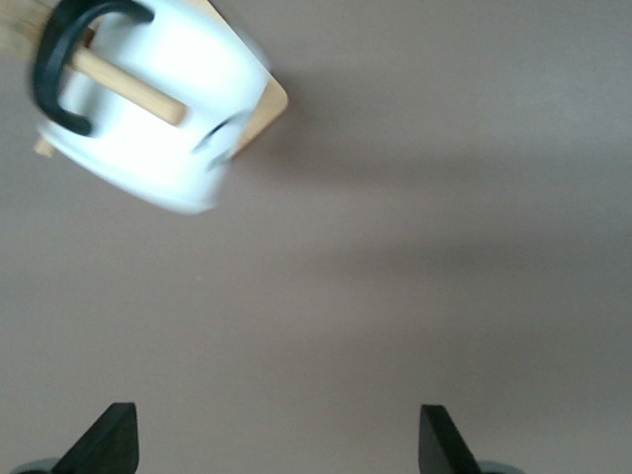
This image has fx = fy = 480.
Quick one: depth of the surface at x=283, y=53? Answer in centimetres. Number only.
49.5

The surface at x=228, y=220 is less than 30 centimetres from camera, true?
no

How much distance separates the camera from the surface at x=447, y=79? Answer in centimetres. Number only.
50.3

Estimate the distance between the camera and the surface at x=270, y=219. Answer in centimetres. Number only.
52.7

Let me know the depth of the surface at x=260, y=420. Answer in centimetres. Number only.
57.2

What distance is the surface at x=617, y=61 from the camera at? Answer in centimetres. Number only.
50.4

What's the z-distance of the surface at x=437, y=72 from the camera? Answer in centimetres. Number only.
50.2

